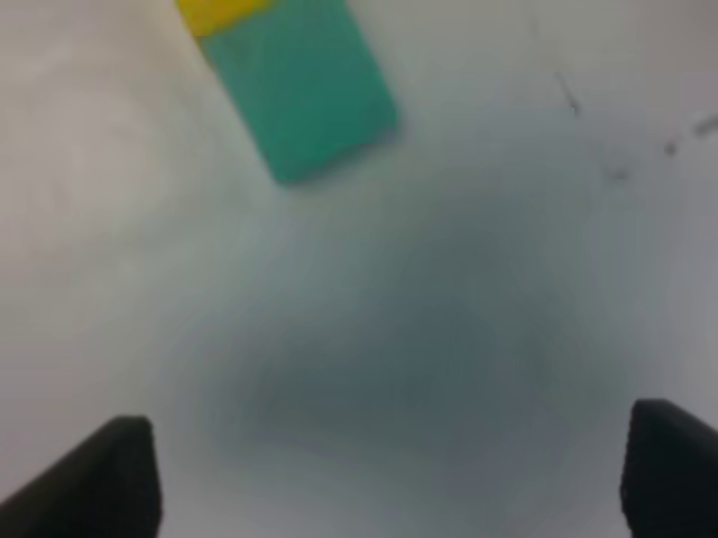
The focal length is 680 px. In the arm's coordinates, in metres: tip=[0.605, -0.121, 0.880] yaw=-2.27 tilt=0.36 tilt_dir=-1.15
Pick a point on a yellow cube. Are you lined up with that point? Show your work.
Yellow cube: at (208, 17)
Going straight down, the gripper lands at: (303, 334)
Offset right in the picture ≈ -0.030 m
Offset up in the picture ≈ 0.101 m
Picture right, in the arm's axes = (cos(yaw), sin(yaw)) = (cos(-2.27), sin(-2.27)) = (-0.644, -0.765)
Picture up, in the arm's axes = (-sin(yaw), cos(yaw)) = (0.765, -0.644)
Move = offset right × picture right + offset up × picture up = -0.030 × (-0.644, -0.765) + 0.101 × (0.765, -0.644) = (0.097, -0.042) m
Goal = tip + move = (0.605, -0.121) + (0.097, -0.042) = (0.702, -0.163) m
Length of the move = √(0.097² + (-0.042)²) = 0.106 m
Lined up (within 0.02 m)? 0.106 ≥ 0.02, so no
